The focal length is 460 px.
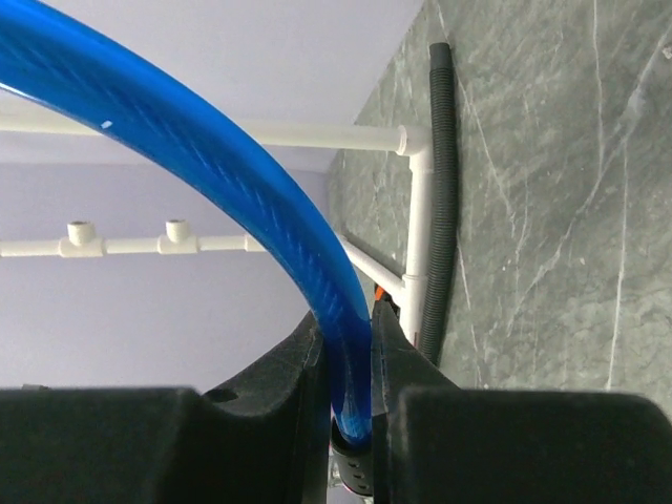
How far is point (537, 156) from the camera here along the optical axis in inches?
14.12

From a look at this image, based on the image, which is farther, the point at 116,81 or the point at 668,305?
the point at 668,305

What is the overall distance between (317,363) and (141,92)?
0.189ft

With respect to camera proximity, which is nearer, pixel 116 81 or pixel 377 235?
pixel 116 81

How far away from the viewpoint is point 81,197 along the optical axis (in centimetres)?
89.9

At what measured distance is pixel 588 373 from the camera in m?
0.312

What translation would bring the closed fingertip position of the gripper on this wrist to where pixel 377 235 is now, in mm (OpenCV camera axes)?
(60, -44, 566)

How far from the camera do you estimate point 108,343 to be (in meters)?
0.851

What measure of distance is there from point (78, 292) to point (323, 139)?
0.623 meters

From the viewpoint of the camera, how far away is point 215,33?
59.5cm

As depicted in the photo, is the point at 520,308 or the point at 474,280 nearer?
the point at 520,308

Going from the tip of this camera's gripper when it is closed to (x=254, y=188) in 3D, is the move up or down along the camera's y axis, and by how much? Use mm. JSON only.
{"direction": "up", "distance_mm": 29}

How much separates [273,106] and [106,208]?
39.5 centimetres

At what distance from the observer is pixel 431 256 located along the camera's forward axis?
0.529 metres

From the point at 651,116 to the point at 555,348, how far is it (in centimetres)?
18.0

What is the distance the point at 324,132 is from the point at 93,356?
2.087ft

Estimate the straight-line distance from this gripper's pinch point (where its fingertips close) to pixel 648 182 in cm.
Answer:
22.4

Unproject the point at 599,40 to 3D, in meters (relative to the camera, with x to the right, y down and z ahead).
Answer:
(0.180, -0.145, 0.295)

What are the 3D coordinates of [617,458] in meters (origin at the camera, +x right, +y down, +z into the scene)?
(0.019, 0.014, 0.030)

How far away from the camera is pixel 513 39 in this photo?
38.0cm

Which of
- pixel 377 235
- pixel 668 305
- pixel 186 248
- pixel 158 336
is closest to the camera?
pixel 668 305

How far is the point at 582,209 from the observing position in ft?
1.030

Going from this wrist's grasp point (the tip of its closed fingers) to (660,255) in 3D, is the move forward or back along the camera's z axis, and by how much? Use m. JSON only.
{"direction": "forward", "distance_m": 0.107}

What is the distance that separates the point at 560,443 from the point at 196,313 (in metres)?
0.919

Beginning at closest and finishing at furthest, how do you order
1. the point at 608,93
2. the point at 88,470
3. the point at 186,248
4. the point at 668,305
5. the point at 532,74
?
the point at 88,470 → the point at 668,305 → the point at 608,93 → the point at 532,74 → the point at 186,248

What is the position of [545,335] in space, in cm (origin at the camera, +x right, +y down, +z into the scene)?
(16.8, 6.7, 35.3)

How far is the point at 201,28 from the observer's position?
0.586 meters
